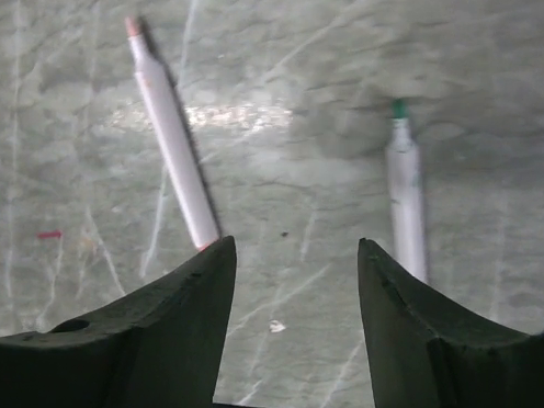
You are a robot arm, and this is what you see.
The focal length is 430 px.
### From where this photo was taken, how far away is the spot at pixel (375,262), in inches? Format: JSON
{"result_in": 4.5}

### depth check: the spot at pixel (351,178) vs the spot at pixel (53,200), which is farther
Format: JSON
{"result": "spot at pixel (53,200)"}

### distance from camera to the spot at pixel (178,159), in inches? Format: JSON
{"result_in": 8.1}

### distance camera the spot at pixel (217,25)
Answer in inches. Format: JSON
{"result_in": 6.9}

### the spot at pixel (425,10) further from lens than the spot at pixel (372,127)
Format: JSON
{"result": false}

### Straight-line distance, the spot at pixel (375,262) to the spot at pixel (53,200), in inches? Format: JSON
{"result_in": 7.5}

